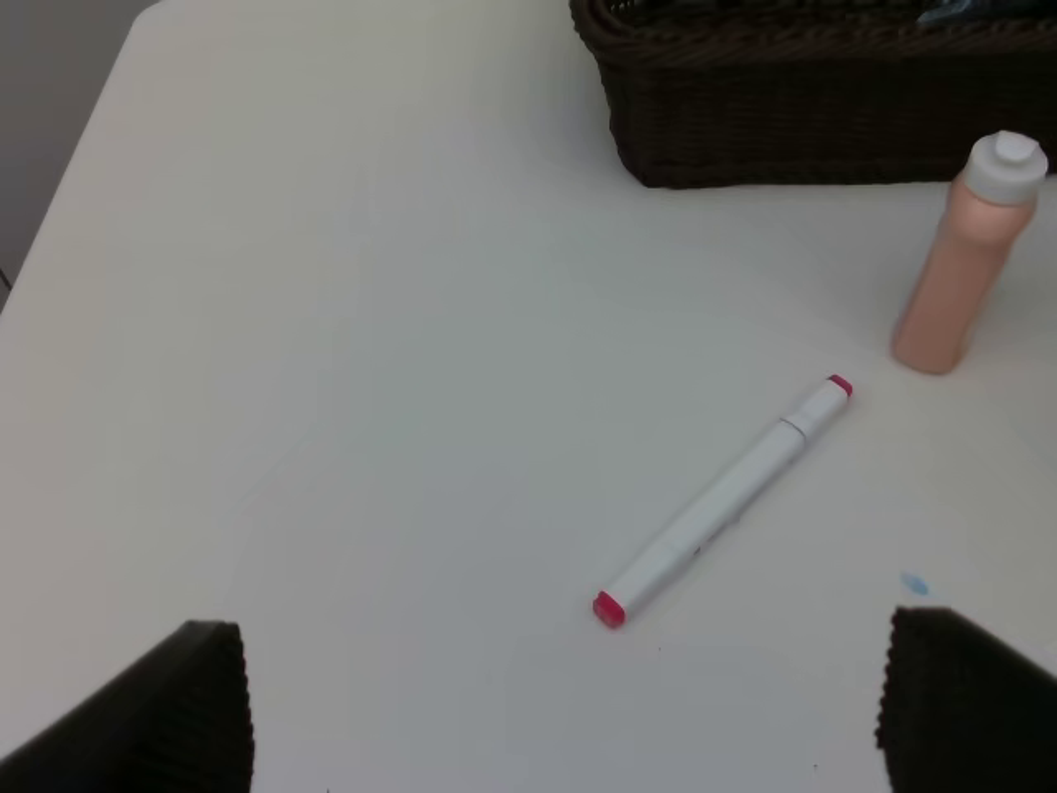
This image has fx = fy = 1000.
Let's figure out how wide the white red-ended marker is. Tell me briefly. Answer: Roughly 15 mm.
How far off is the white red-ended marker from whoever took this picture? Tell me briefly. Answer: Depth: 383 mm.
